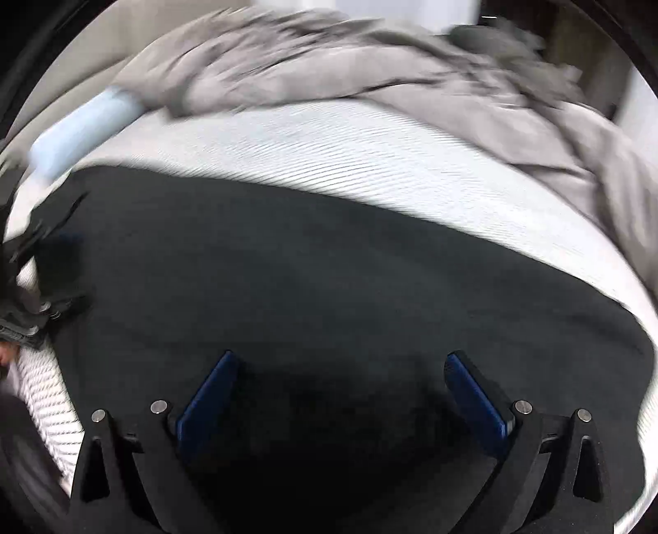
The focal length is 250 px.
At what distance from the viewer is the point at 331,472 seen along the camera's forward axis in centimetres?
9.3

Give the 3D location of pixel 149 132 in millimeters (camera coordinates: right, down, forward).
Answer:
(-398, -317, 360)

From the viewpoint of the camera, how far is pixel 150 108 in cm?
46.6

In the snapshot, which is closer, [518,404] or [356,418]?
[518,404]

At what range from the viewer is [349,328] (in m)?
0.138

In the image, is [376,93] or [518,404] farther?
[376,93]

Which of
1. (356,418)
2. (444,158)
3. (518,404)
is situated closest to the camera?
(518,404)

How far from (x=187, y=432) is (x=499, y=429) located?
9.7 centimetres

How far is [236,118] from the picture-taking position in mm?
365

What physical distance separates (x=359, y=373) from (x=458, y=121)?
1.537 ft

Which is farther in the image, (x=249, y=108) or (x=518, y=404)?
(x=249, y=108)

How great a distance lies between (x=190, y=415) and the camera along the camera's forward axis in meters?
0.063

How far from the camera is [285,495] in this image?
0.275 ft

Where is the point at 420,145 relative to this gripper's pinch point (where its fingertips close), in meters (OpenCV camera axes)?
(0.125, -0.238, 0.193)

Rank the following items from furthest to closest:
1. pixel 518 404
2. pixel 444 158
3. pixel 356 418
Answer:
1. pixel 444 158
2. pixel 356 418
3. pixel 518 404

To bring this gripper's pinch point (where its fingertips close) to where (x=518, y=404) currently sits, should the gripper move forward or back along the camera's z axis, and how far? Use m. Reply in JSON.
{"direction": "back", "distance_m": 0.065}

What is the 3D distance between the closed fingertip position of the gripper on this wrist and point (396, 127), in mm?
383

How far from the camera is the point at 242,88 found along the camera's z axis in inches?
16.21

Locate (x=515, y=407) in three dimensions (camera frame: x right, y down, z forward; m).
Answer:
(0.062, 0.044, 0.064)

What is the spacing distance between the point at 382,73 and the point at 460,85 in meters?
0.167

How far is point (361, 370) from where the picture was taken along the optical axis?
0.410ft

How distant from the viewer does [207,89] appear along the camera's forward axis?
1.260 feet

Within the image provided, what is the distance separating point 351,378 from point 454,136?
44.2 centimetres

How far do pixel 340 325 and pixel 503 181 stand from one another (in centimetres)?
33.4

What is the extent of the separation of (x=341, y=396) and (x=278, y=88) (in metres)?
0.582

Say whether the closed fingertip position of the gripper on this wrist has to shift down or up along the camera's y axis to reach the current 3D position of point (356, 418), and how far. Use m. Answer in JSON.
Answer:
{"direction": "down", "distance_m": 0.030}

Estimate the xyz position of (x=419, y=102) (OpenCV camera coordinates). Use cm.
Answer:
(16.2, -34.6, 38.1)
